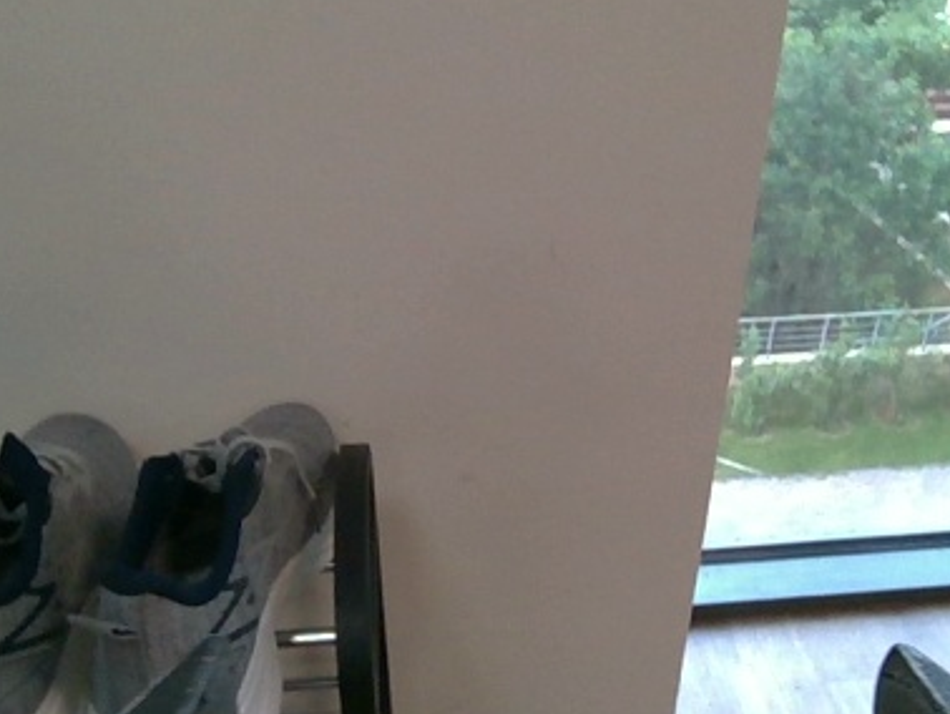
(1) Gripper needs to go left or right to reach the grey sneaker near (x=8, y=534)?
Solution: Left
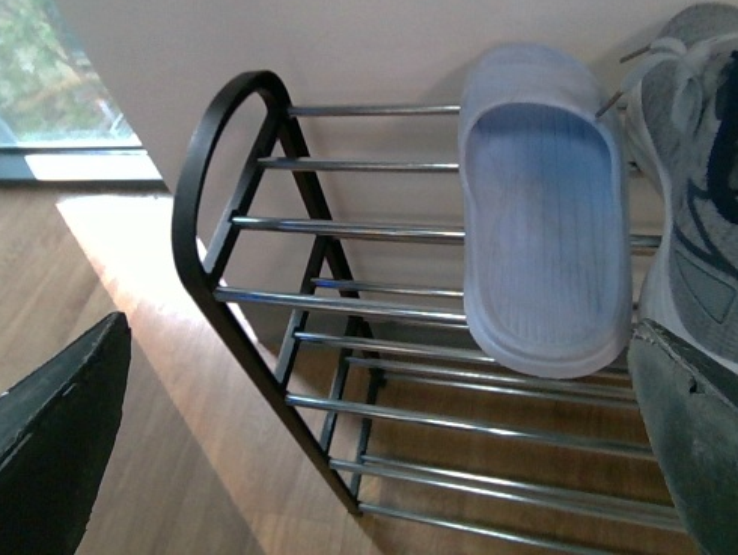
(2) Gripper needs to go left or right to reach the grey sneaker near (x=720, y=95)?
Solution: Right
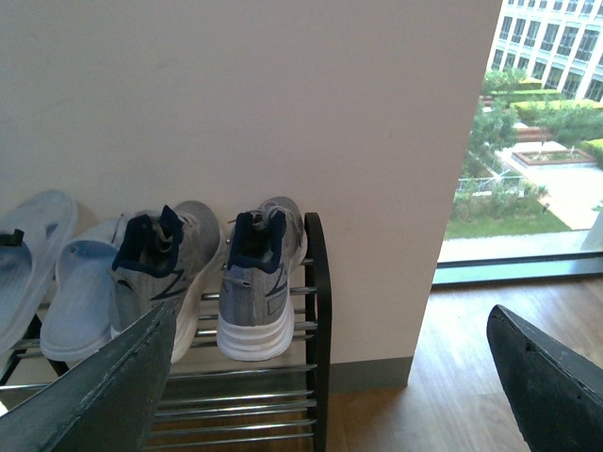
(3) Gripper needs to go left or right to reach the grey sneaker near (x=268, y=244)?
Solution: Left
